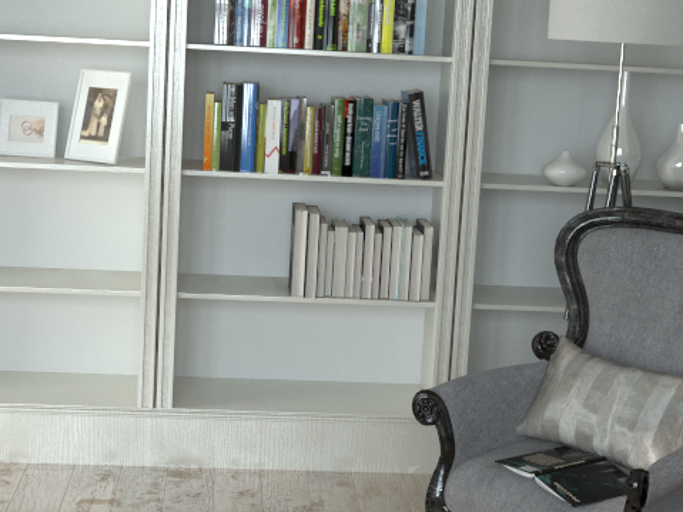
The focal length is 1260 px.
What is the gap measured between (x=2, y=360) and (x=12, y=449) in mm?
445

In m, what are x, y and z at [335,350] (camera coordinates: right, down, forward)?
(-0.02, 0.34, 4.59)

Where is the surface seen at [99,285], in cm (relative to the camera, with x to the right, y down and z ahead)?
(-81, 10, 420)

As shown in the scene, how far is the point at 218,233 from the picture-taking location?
14.7ft

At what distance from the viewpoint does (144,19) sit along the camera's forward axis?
4.31 metres

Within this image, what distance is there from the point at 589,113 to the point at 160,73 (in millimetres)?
1551

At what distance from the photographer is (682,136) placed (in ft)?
13.9

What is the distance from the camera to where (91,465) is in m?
4.18

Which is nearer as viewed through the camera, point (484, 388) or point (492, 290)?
point (484, 388)

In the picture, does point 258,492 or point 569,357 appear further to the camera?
point 258,492

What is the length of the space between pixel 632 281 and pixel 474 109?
93 centimetres

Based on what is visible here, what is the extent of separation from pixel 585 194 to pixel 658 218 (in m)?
1.12

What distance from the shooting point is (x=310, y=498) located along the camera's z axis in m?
4.01

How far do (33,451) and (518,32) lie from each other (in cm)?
218

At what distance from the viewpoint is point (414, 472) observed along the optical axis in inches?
169

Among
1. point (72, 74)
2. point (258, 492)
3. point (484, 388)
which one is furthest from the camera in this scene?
point (72, 74)

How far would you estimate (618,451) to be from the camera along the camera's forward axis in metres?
3.14

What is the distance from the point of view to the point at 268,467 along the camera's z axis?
424 centimetres

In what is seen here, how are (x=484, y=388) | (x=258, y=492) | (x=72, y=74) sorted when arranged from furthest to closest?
1. (x=72, y=74)
2. (x=258, y=492)
3. (x=484, y=388)

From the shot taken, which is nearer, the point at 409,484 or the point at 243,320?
the point at 409,484

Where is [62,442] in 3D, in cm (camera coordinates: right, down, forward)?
(-92, 61, 416)

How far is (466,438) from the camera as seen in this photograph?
3.28 meters

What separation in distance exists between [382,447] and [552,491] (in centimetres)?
130
